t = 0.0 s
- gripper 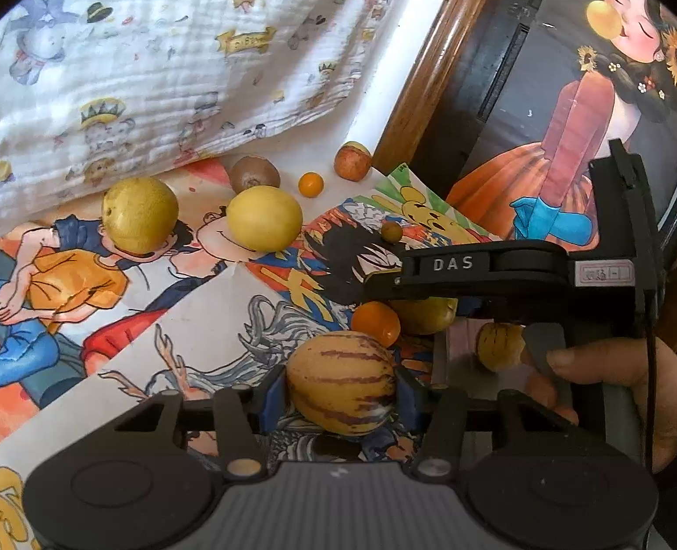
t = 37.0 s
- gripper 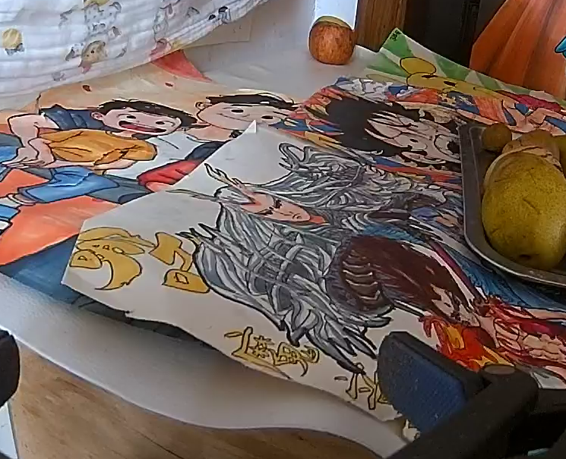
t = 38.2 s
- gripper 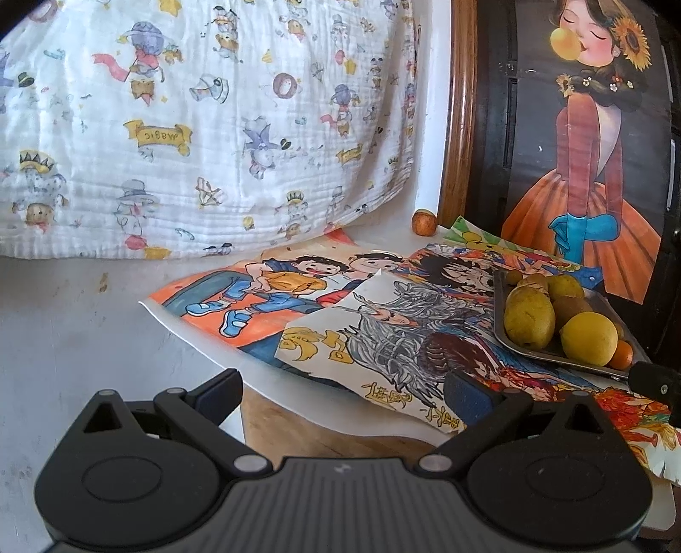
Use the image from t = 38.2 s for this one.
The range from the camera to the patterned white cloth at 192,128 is 250 millimetres.
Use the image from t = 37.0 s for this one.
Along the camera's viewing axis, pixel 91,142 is 348 millimetres out.
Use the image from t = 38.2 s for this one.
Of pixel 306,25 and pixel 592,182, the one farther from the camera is pixel 592,182.
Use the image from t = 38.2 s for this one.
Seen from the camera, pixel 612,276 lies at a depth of 755 millimetres.
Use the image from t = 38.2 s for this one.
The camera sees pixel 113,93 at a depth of 173 millimetres.
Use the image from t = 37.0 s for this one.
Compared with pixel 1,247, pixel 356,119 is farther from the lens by 273 millimetres.
